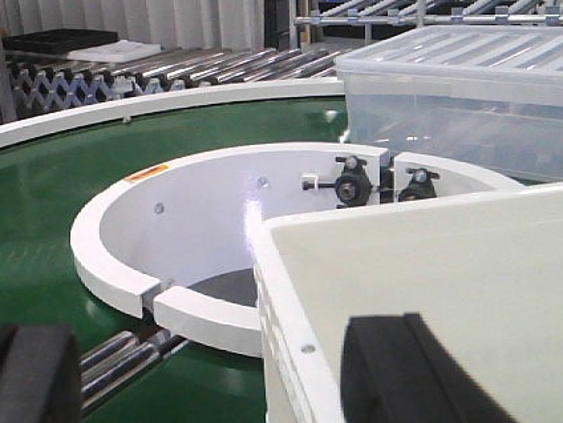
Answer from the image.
The range from the camera to pixel (179,265) is 114.7cm.
Between pixel (465,36) and pixel (179,265), the distance is 72.0cm.
Relative to the camera, pixel (221,379) sits at a depth of 63.4cm.
The camera depth at pixel (153,407) is 60.1cm.
In camera coordinates, pixel (129,241) has a depth of 102.4cm.
